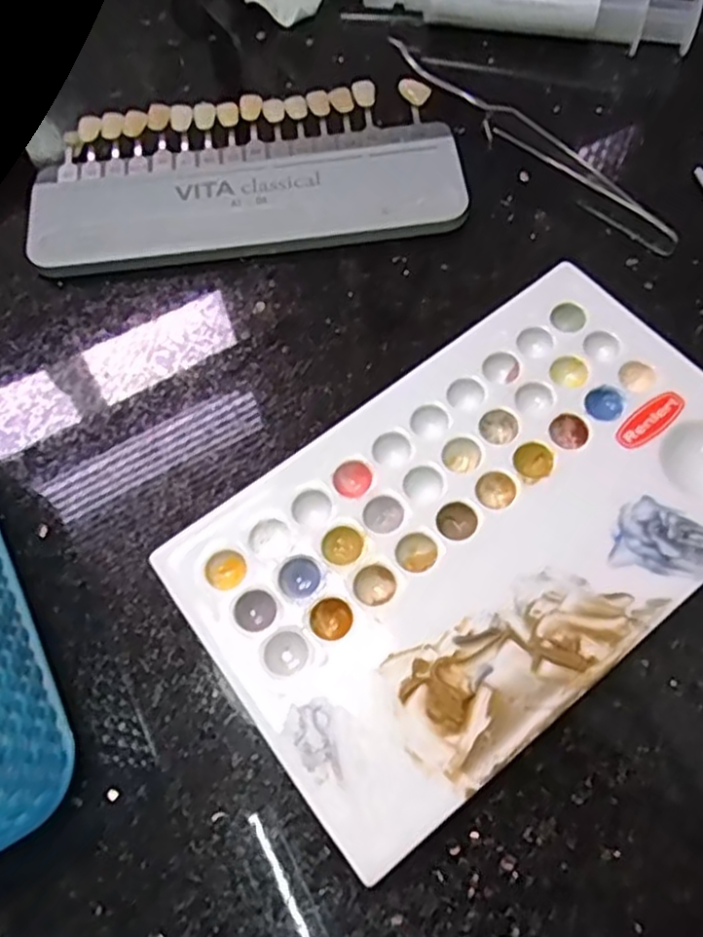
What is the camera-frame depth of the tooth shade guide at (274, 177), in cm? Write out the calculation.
Edges: (30, 205), (458, 152)
Real size parallel to the image plane: about 15.2 cm
Apparent size = sqrt((458 - 30)^2 + (205 - 152)^2) = 431 px
Focal length: about 700 px
Depth = focal length * real size / apparent size = 700 * 15.2 / 431 = 24.7 cm
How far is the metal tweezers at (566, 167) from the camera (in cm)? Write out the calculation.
Edges: (389, 40), (677, 244)
Real size parallel to the image plane: about 12.4 cm
Apparent size = sqrt((677 - 389)^2 + (244 - 40)^2) = 353 px
Depth = focal length * real size / apparent size = 700 * 12.4 / 353 = 24.6 cm
